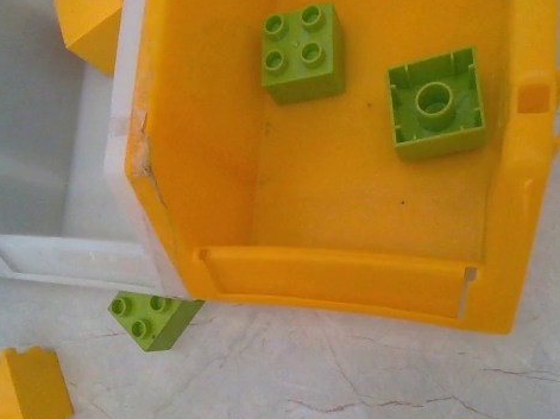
How much is the distance from the orange-yellow bin near (276, 204) to the stray green brick near (155, 321)?
77 mm
Checking: how far is the green lego near (435, 93) from my camera right now?
172 mm
Tell me how far into the scene the stray green brick near (155, 321) sits, measured from the camera.
216 mm
What gripper opening do I need for the green lego near (435, 93)?
32 mm
What's the distance to the orange-yellow bin from the camera position?
212 mm
